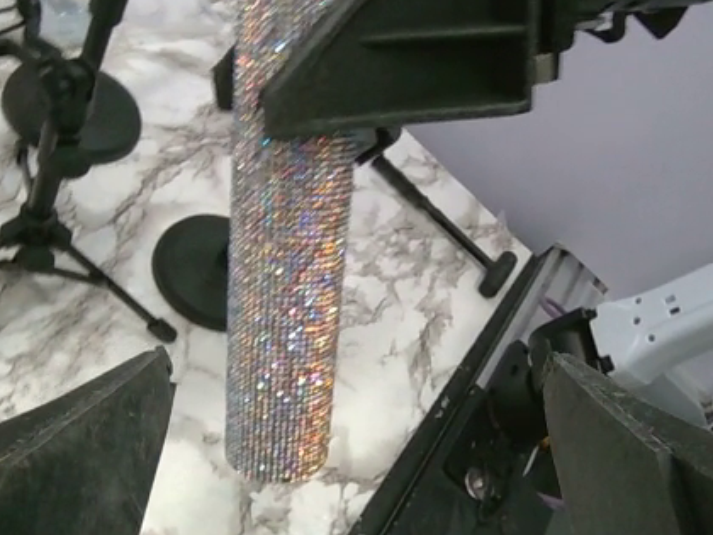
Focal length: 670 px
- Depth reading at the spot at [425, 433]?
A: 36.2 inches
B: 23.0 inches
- B
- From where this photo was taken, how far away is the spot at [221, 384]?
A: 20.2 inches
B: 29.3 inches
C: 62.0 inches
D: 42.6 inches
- A
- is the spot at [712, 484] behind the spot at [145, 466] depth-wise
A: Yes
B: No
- B
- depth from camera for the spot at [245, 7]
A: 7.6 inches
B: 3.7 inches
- A
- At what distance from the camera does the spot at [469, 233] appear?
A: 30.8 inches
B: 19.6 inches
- A
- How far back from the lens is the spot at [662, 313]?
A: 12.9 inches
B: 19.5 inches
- B
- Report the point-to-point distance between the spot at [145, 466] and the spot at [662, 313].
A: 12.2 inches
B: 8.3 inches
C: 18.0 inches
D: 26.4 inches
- C
